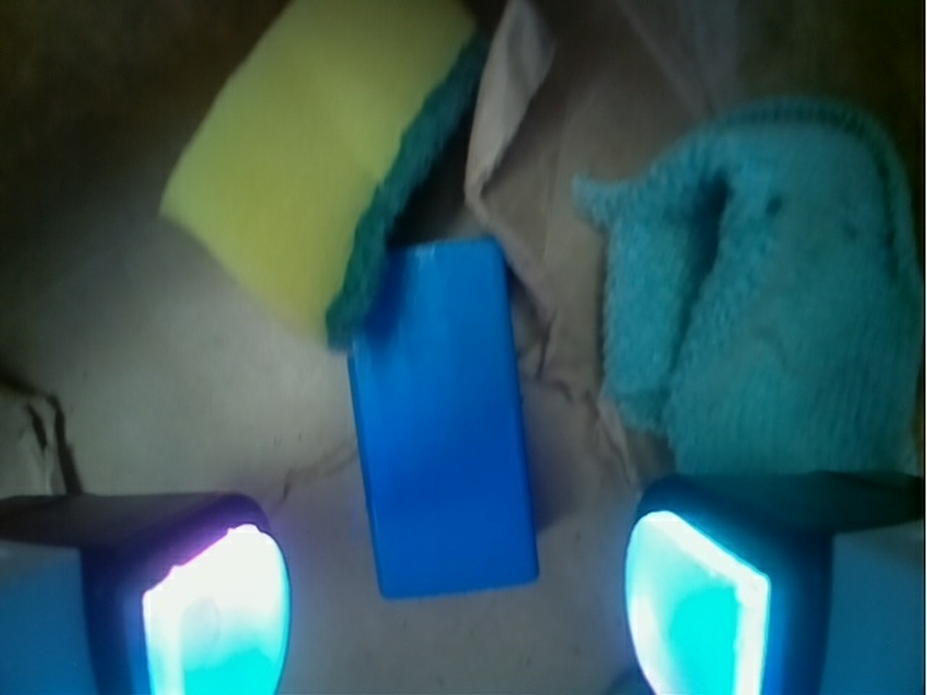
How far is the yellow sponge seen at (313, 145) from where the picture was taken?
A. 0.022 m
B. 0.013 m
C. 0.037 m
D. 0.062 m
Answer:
D.
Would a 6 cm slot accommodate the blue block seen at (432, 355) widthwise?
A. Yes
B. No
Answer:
A.
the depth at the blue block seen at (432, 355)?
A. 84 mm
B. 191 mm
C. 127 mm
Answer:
A.
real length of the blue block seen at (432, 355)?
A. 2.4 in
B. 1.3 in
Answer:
A.
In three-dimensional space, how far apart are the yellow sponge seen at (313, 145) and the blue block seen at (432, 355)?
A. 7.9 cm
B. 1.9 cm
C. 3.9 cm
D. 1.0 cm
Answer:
C.
